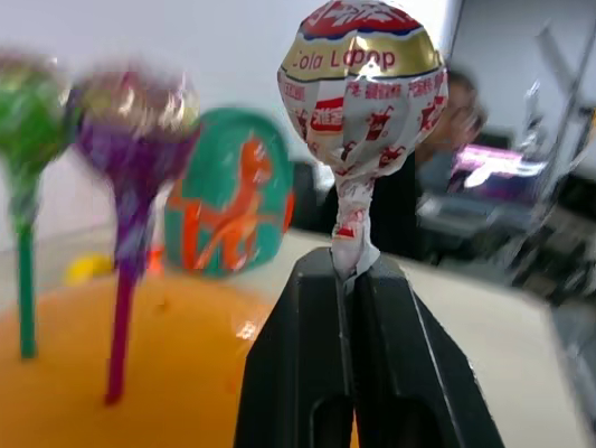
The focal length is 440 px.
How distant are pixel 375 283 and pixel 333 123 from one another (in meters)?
0.032

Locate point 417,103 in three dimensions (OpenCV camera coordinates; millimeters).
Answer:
(23, -24, 86)

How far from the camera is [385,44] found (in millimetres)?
85

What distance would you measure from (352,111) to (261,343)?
0.046 meters

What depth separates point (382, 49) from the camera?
0.277 feet

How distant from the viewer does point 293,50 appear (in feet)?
0.311

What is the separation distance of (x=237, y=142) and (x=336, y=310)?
647 mm

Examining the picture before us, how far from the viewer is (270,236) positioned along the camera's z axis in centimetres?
79.2

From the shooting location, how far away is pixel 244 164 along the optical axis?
712 millimetres

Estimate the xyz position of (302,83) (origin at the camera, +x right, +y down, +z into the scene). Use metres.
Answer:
(0.001, -0.028, 0.089)

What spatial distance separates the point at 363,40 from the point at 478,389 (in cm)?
6.4

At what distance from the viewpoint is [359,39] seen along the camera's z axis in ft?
0.278

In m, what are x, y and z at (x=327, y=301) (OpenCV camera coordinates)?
(0.005, 0.013, 0.071)

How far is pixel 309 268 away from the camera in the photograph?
0.269 ft

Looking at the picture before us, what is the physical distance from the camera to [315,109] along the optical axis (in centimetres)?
8.6

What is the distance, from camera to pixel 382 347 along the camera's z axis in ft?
0.211

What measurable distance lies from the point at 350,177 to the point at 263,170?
667mm

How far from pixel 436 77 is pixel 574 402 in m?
0.582
